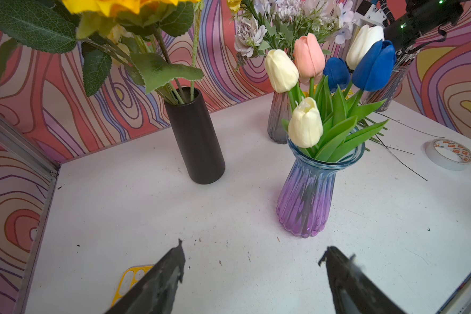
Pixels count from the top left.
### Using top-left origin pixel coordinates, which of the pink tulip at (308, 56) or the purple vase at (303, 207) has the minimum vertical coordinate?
the pink tulip

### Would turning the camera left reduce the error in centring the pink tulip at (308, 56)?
no

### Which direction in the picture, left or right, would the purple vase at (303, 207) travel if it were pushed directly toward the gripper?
left

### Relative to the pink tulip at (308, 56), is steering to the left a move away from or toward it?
away from

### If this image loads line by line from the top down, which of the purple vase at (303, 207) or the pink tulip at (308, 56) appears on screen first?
the pink tulip

